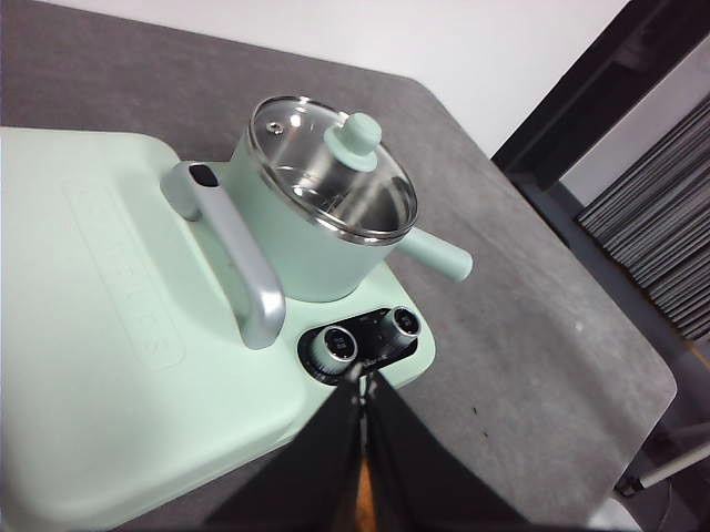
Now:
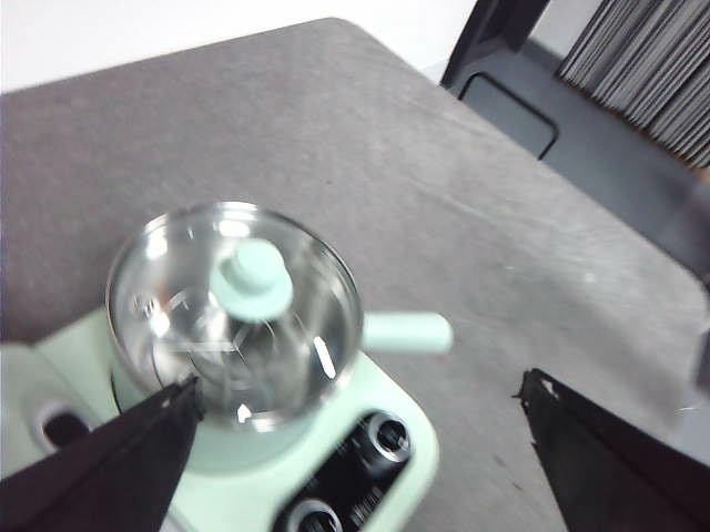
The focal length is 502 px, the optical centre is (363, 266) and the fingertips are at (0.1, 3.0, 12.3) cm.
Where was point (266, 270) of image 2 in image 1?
[369, 134]
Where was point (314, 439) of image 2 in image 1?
[347, 302]
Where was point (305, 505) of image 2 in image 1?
[335, 327]
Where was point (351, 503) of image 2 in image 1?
[364, 357]
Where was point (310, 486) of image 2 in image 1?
[339, 323]
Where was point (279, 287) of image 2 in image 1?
[369, 156]
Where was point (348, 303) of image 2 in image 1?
[404, 204]
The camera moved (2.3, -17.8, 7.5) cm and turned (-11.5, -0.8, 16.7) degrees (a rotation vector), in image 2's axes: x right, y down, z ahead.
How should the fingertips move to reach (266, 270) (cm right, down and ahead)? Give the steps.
In image 1: (369, 134)
Lens distortion: small
With the camera's turn undone = (369, 134) rotated by (11.5, 0.8, -16.7) degrees = (320, 23)
Disparity in y = 23 - 270 = -247 px
Pixels from centre = 23 - 266 = -243 px
Depth = (focal length · move down - pixels from centre · move ahead) / disparity = (502 · (-17.8) - (-243) · 7.5) / (-247) = (-8935.6 - (-1822.5)) / (-247) = -7113.1 / (-247) = 28.8 cm
Right of the camera = (x - centre x) · depth / focal length = (266 - 363) · 28.8 / 502 = -5.6 cm
Down from the camera = (y - centre y) · depth / focal length = (270 - 266) · 28.8 / 502 = 0.2 cm
From the fingertips = (right, down, depth) - fingertips = (-5.6, 0.2, 28.8) - (0.1, 3.0, 12.3) = (-5.7, -2.8, 16.5) cm
Between the fingers? no
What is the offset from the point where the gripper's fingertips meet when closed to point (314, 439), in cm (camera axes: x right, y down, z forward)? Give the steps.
In image 1: (347, 302)
Lens distortion: small
With the camera's turn undone = (347, 302) rotated by (11.5, 0.8, -16.7) degrees = (350, 204)
Disparity in y = 204 - 439 = -235 px
Pixels from centre = 204 - 266 = -62 px
Depth = (focal length · move down - pixels from centre · move ahead) / disparity = (502 · (-17.8) - (-62) · 7.5) / (-235) = (-8935.6 - (-465)) / (-235) = -8470.6 / (-235) = 36.0 cm
Right of the camera = (x - centre x) · depth / focal length = (314 - 363) · 36.0 / 502 = -3.5 cm
Down from the camera = (y - centre y) · depth / focal length = (439 - 266) · 36.0 / 502 = 12.4 cm
From the fingertips = (right, down, depth) - fingertips = (-3.5, 12.4, 36.0) - (0.1, 3.0, 12.3) = (-3.6, 9.4, 23.7) cm
Between the fingers? no
